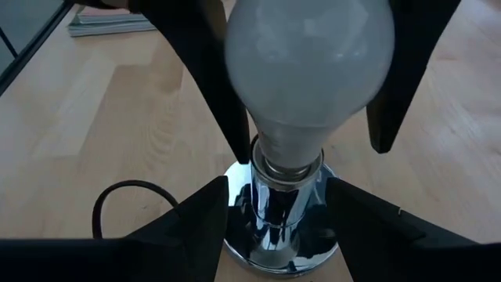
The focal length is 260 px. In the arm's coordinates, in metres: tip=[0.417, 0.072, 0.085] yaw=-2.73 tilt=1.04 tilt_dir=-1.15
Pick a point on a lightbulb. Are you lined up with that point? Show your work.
Lightbulb: at (309, 55)
Going straight down, the gripper lands at: (275, 185)
Error right in the image ≈ 0.006 m
Error up in the image ≈ 0.005 m
Image right, in the arm's axes = (cos(yaw), sin(yaw)) = (cos(-2.73), sin(-2.73)) = (-0.916, -0.400)
Image up, in the arm's axes = (-sin(yaw), cos(yaw)) = (0.400, -0.916)
Move = error right · image right + error up · image up = 0.006 · (-0.916, -0.400) + 0.005 · (0.400, -0.916) = (-0.003, -0.007) m
New position = tip + move = (0.417, 0.072) + (-0.003, -0.007) = (0.414, 0.065) m
Length of the move = √((-0.003)² + (-0.007)²) = 0.008 m
Lined up (within 0.02 m)? 0.008 < 0.02, so yes
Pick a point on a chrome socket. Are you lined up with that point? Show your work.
Chrome socket: at (283, 205)
Going straight down, the gripper lands at: (275, 185)
Error right in the image ≈ 0.007 m
Error up in the image ≈ 0.008 m (as if seen from straight overhead; perspective puts the point's pixel below the landing spot)
Image right, in the arm's axes = (cos(yaw), sin(yaw)) = (cos(-2.73), sin(-2.73)) = (-0.916, -0.400)
Image up, in the arm's axes = (-sin(yaw), cos(yaw)) = (0.400, -0.916)
Move = error right · image right + error up · image up = 0.007 · (-0.916, -0.400) + 0.008 · (0.400, -0.916) = (-0.003, -0.010) m
New position = tip + move = (0.417, 0.072) + (-0.003, -0.010) = (0.414, 0.062) m
Length of the move = √((-0.003)² + (-0.010)²) = 0.010 m
Lined up (within 0.02 m)? 0.010 < 0.02, so yes
